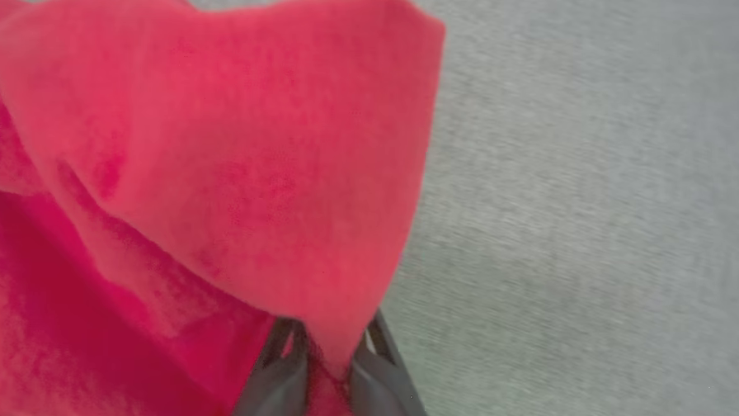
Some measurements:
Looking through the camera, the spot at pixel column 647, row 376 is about 17.6 cm away.
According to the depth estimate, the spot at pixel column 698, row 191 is 19.7 cm from the camera.
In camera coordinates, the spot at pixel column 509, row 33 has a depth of 19.9 cm.
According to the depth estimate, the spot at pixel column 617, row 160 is 19.3 cm from the camera.
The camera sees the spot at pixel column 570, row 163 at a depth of 18.8 cm.
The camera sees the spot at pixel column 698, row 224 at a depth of 19.4 cm.
